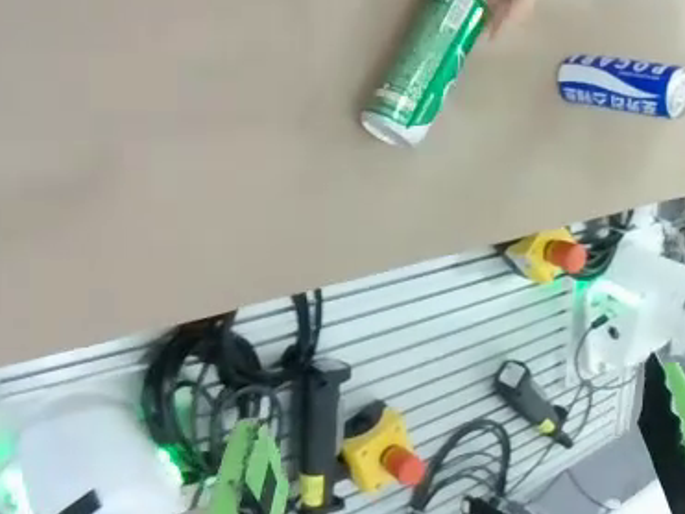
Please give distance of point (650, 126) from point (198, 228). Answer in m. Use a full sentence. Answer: In the real scene, point (650, 126) and point (198, 228) are separated by 0.571 metres, point to point.
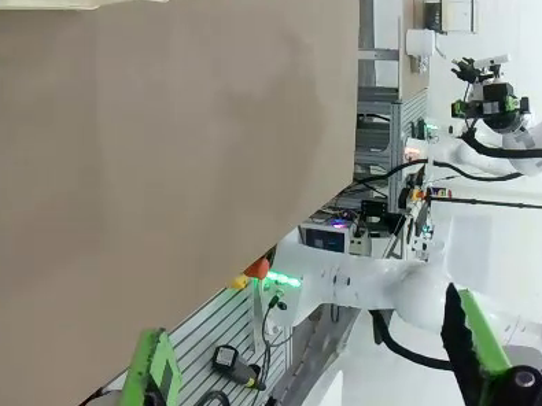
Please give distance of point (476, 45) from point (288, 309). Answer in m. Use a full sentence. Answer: In the real scene, point (476, 45) and point (288, 309) are separated by 3.909 metres, point to point.
